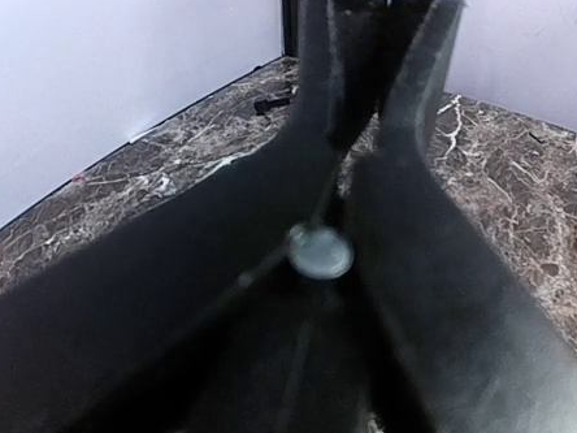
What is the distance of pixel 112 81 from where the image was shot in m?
0.487

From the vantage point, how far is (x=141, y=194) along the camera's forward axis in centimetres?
42.5

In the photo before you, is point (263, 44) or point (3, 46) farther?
point (263, 44)

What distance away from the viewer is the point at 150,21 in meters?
0.502

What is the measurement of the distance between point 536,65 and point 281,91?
374 millimetres

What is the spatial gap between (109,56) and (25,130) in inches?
5.22

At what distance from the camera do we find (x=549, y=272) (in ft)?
1.049

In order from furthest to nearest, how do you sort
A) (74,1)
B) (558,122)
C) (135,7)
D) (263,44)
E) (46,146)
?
(263,44), (558,122), (135,7), (46,146), (74,1)

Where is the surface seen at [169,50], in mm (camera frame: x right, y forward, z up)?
(-156, 545, 218)

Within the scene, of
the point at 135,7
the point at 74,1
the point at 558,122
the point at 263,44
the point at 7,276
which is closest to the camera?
the point at 7,276

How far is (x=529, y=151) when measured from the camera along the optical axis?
46.1 cm

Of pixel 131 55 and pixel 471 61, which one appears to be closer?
pixel 131 55

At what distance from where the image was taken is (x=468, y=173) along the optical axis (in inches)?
16.93

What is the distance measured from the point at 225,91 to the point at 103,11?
0.706ft

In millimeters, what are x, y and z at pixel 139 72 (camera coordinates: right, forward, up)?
(-185, 517, 180)

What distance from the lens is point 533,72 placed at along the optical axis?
56.2cm

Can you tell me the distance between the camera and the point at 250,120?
0.534 metres

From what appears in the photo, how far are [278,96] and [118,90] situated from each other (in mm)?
208

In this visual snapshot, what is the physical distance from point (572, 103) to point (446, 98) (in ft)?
0.659

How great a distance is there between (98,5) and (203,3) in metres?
0.171

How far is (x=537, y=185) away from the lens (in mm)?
410

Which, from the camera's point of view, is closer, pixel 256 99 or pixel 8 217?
pixel 8 217

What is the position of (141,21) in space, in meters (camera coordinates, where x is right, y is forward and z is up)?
(-0.179, 0.489, 0.238)
